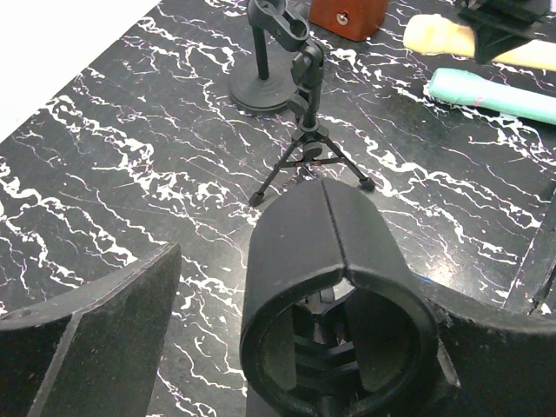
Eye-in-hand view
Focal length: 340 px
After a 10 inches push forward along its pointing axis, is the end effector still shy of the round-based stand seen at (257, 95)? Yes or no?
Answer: Yes.
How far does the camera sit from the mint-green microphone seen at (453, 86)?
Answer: 18 inches.
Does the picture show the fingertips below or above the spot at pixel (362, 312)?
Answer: Above.
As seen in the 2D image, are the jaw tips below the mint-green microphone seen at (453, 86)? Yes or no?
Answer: Yes.
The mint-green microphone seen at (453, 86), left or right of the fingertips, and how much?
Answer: Right 10 inches.
